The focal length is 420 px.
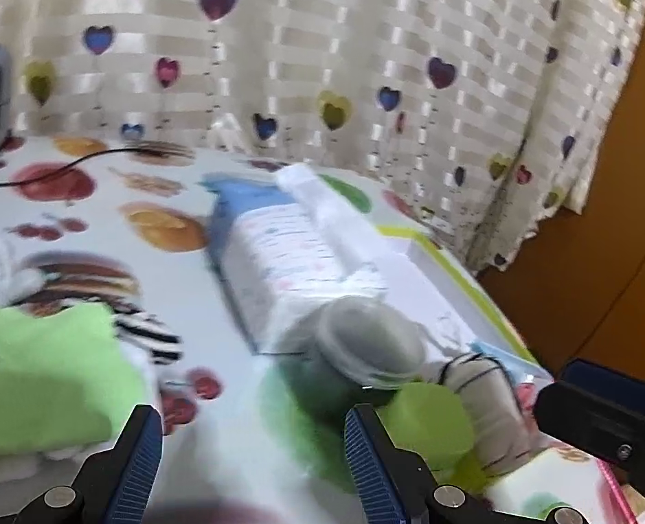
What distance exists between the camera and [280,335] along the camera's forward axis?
0.271 meters

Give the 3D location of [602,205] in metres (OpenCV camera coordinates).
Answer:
(0.722, -0.159, 0.905)

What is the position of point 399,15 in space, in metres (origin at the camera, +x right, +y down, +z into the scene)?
(0.148, -0.424, 0.636)

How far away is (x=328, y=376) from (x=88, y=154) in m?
0.399

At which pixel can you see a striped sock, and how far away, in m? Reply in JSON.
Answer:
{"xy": [150, 335], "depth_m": 0.222}

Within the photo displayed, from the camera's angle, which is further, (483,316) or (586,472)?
(483,316)

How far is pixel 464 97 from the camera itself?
823 mm

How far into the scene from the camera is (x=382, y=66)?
69.2 centimetres

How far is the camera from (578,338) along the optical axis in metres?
0.944

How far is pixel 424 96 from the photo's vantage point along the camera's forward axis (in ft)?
2.650

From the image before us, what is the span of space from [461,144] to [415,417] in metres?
0.810

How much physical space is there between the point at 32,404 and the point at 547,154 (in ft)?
3.527

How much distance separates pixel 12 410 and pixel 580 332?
1142 millimetres

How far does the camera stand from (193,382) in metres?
0.240

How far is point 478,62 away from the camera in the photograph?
0.784 meters

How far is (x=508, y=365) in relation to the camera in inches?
12.56

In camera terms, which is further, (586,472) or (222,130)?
(222,130)

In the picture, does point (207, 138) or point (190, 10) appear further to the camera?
point (207, 138)

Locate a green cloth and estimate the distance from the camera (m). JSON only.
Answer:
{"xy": [32, 380], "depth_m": 0.146}
